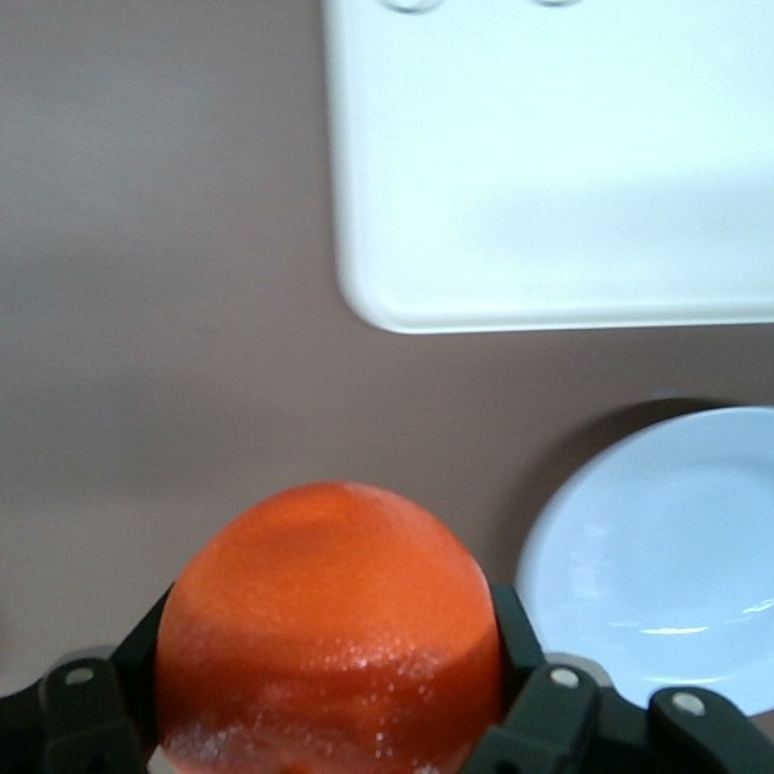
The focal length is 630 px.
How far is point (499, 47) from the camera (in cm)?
30.0
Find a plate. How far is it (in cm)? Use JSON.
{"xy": [711, 555], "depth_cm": 38.9}
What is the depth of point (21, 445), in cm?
38.1
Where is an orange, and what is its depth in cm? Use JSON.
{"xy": [329, 637], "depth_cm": 11.0}
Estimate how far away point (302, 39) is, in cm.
30.2
